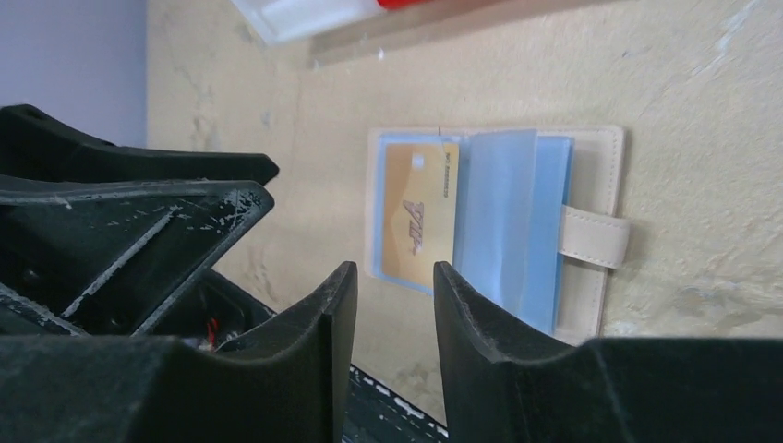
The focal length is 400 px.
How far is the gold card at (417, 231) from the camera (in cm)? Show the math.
Real size ≈ 8.6 cm
Opposite edges: (415, 283), (422, 143)
Apparent size = √((422 - 415)² + (283 - 143)²) = 140 px
Distance = focal length · real size / apparent size = 400 · 8.6 / 140 = 24.6 cm
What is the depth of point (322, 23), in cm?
25.8
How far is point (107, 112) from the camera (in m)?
0.59
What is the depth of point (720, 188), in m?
0.15
